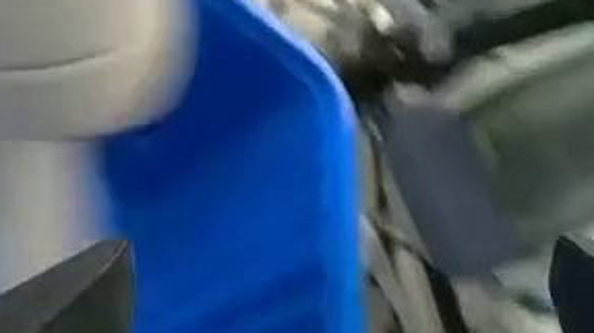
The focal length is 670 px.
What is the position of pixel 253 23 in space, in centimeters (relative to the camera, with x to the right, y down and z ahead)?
(-2.8, -9.2, 43.0)

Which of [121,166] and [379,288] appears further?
[379,288]

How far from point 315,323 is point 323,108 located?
15.7 cm

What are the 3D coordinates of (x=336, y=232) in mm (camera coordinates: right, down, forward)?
(24, 41, 415)

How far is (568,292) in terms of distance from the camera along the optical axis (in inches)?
4.07

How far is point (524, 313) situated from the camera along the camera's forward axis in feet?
7.918

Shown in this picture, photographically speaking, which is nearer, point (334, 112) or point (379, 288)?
point (334, 112)

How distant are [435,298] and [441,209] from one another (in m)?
0.866

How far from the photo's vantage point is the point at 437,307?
2558 millimetres

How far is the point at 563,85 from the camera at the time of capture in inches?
79.92

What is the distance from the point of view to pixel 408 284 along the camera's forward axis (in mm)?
2476

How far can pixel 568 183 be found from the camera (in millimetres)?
1959

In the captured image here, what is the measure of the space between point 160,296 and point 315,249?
132mm

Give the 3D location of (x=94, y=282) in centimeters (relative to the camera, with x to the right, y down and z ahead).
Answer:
(-2.6, 1.5, 8.6)

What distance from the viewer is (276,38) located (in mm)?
441

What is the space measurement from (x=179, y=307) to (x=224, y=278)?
42 mm

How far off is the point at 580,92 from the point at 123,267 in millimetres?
2114

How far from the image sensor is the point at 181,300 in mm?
463

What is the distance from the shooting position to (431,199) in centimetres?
182.7

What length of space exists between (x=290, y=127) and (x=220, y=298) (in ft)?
0.421
